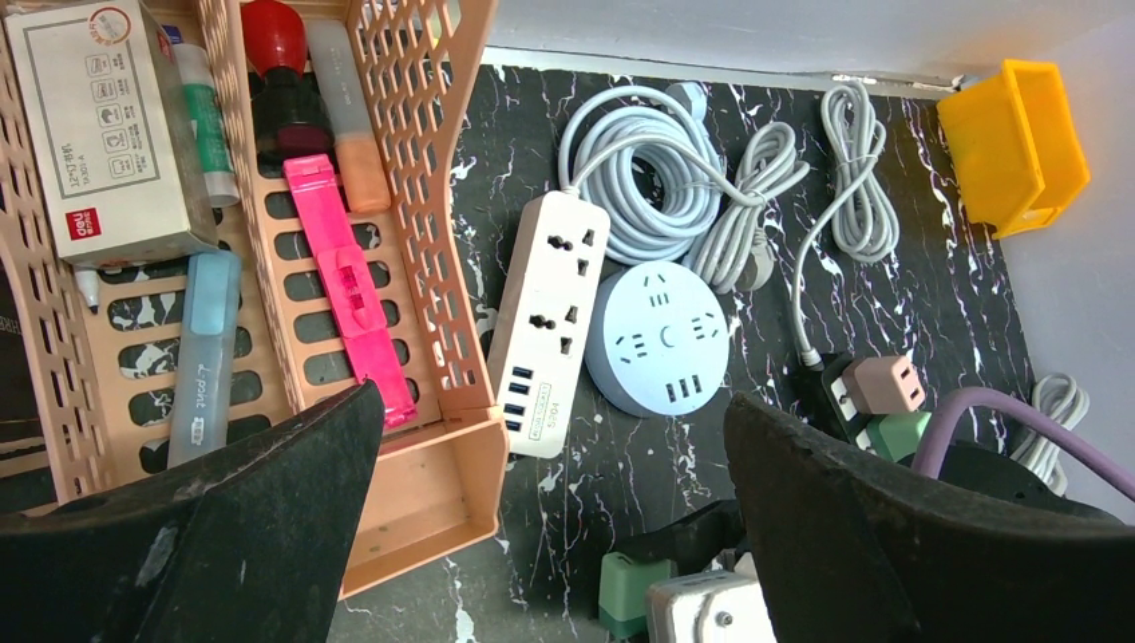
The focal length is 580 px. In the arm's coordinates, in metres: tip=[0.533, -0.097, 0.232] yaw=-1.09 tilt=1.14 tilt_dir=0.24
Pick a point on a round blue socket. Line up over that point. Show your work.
Round blue socket: at (660, 338)
Spot straight below the gripper: (380, 423)
Offset right in the image ~ 0.176 m
Offset up in the image ~ 0.060 m
Image right, in the arm's axes = (cos(yaw), sin(yaw)) = (cos(-1.09), sin(-1.09)) = (0.462, -0.887)
Image up, in the arm's axes = (-sin(yaw), cos(yaw)) = (0.887, 0.462)
Move = offset right * image right + offset up * image up = 0.176 * (0.462, -0.887) + 0.060 * (0.887, 0.462) = (0.135, -0.128) m
Goal = tip + move = (0.533, -0.097) + (0.135, -0.128) = (0.668, -0.225) m
Length of the move = sqrt(0.135**2 + (-0.128)**2) = 0.186 m
Already lined up (within 0.02 m)? 0.186 >= 0.02, so no
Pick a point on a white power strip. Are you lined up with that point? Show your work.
White power strip: at (549, 322)
Spot straight below the gripper: (380, 423)
Offset right in the image ~ 0.088 m
Offset up in the image ~ 0.061 m
Image right, in the arm's axes = (cos(yaw), sin(yaw)) = (cos(-1.09), sin(-1.09)) = (0.462, -0.887)
Image up, in the arm's axes = (-sin(yaw), cos(yaw)) = (0.887, 0.462)
Move = offset right * image right + offset up * image up = 0.088 * (0.462, -0.887) + 0.061 * (0.887, 0.462) = (0.095, -0.050) m
Goal = tip + move = (0.533, -0.097) + (0.095, -0.050) = (0.628, -0.147) m
Length of the move = sqrt(0.095**2 + (-0.050)**2) = 0.107 m
Lined up (within 0.02 m)? 0.107 >= 0.02, so no
